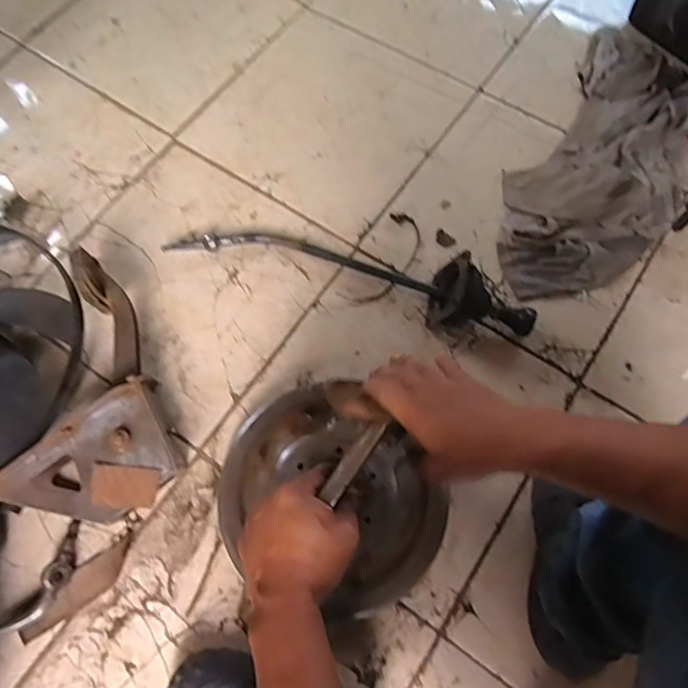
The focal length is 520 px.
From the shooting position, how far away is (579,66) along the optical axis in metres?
0.933

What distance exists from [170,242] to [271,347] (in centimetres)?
24.8

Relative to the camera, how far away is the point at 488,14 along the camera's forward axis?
0.963m

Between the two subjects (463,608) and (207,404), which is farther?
(207,404)

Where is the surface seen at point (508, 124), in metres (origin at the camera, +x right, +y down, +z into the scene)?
(0.290, -0.387, 0.917)

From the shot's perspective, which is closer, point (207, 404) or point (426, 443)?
point (426, 443)

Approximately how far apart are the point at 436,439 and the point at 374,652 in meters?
0.394

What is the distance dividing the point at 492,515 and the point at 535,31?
859mm

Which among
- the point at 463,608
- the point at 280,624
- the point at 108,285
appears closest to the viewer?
the point at 280,624

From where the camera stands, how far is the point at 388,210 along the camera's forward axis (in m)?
0.865

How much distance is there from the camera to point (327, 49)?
0.960 metres

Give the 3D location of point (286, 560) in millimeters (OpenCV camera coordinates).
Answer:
(-41, 157, 378)

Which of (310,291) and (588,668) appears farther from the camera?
(310,291)

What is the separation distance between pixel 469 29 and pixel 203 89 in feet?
1.644

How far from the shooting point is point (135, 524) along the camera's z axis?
28.03 inches

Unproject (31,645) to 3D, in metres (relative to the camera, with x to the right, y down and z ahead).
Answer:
(-0.394, 0.380, 0.656)

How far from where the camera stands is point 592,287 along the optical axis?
80.7cm

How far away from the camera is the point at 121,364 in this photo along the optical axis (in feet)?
2.344

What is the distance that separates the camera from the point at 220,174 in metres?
0.892

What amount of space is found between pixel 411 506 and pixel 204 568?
289 mm

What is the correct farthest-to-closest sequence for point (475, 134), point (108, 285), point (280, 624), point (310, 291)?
1. point (475, 134)
2. point (310, 291)
3. point (108, 285)
4. point (280, 624)

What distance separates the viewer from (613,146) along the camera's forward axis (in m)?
0.853

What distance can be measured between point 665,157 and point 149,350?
2.864 ft
